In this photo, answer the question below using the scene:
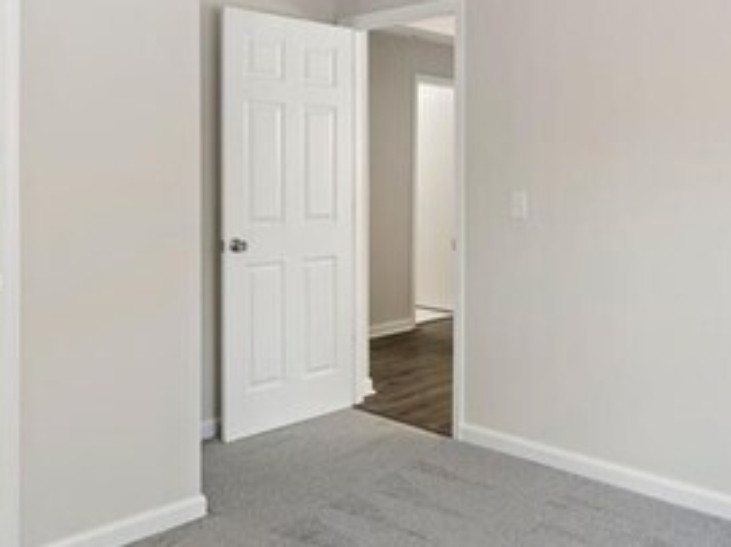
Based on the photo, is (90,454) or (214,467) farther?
(214,467)

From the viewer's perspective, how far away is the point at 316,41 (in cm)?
406

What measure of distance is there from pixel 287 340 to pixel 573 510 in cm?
169

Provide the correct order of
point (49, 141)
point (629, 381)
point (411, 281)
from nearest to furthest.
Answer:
point (49, 141)
point (629, 381)
point (411, 281)

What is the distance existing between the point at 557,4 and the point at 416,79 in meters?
2.95

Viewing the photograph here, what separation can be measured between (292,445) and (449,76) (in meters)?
3.73

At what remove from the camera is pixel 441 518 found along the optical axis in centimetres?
302

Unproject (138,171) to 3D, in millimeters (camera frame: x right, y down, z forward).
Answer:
(-763, -366, 2857)

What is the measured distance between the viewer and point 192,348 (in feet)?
10.1

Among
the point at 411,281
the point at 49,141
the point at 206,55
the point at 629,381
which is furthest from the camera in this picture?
the point at 411,281

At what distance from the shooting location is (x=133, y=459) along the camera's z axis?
2960mm

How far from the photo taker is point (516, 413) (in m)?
3.60

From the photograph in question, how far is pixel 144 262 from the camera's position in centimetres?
291

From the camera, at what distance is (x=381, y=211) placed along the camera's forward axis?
19.8ft

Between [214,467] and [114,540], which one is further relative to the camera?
[214,467]

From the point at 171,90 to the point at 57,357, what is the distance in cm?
96

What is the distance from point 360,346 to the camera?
176 inches

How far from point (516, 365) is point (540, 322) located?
0.24m

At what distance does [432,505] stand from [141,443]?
107 centimetres

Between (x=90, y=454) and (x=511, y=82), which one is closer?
(x=90, y=454)

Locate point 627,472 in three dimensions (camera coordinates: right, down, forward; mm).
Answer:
(1046, 778, 3202)

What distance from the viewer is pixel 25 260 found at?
8.63ft

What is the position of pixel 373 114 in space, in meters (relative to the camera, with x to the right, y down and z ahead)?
(0.08, -1.18, 5.85)
